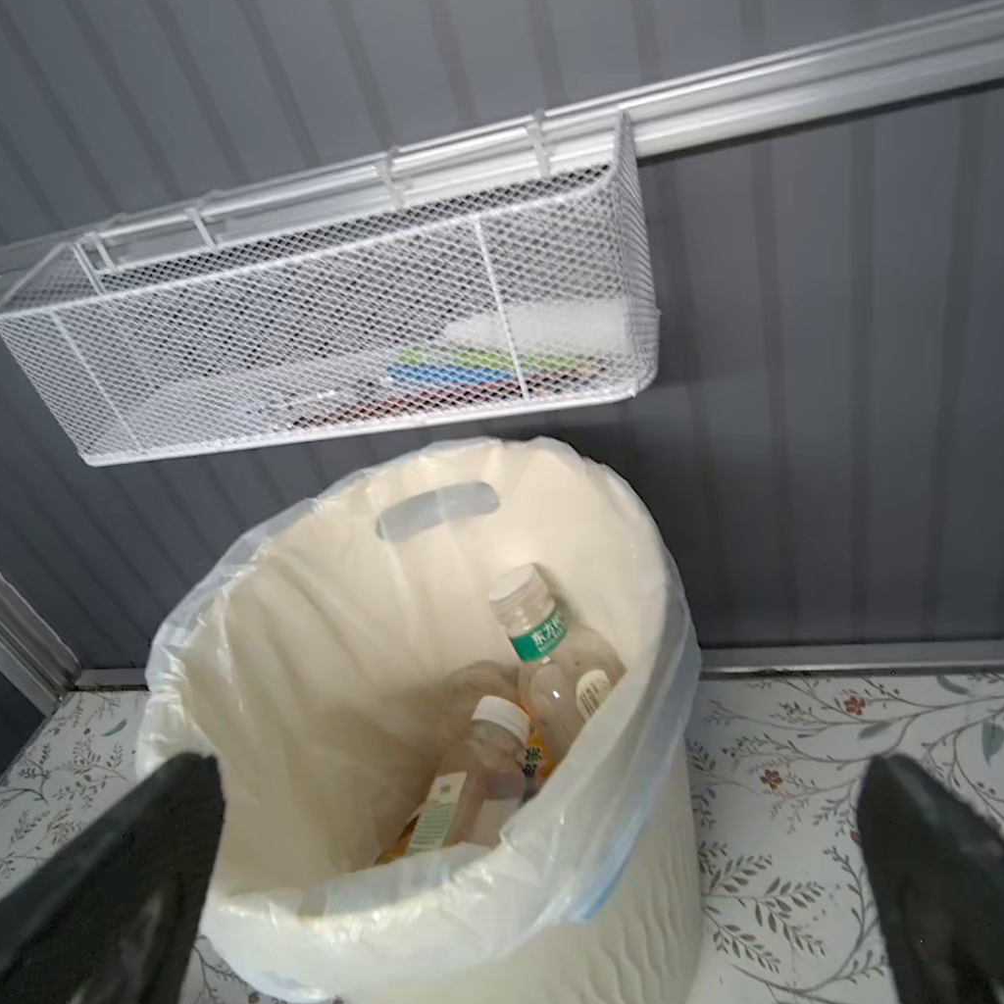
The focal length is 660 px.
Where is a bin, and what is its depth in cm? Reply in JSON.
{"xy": [311, 647], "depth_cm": 42.9}
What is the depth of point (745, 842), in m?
0.484
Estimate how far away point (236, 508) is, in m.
0.644
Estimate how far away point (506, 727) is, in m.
0.448
